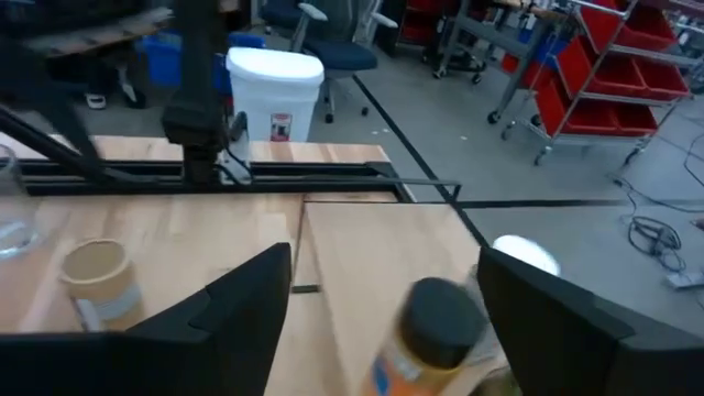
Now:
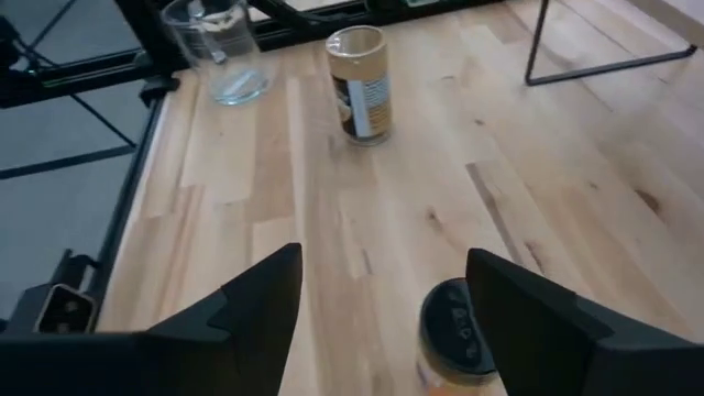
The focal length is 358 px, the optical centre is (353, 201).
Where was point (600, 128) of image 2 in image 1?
[331, 350]
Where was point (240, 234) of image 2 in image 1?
out of view
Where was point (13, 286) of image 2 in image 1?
out of view
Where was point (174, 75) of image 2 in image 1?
out of view
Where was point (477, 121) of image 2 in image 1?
hidden
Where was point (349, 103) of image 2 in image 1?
[81, 314]
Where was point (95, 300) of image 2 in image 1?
out of view
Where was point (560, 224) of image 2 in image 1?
out of view
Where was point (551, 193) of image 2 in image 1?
out of view
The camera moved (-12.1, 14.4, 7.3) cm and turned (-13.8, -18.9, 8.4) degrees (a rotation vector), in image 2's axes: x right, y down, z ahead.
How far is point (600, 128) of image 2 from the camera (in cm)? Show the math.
In image 1: (331, 350)
Lens distortion: small
With the camera's turn undone = (331, 350) rotated by (13.8, 18.9, -8.4) degrees = (465, 253)
Shift in x = 465 - 600 = -135 px
Pixels from centre = 465 - 353 = 112 px
Depth = (focal length * move right - pixels from centre * move ahead) / shift = (358 * (-12.1) - 112 * 7.3) / (-135) = (-4331.8 - 817.6) / (-135) = -5149.4 / (-135) = 38.1 cm
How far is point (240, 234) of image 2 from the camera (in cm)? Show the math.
In image 1: out of view, so can't triangulate
Depth by eye ≈ 35.1 cm
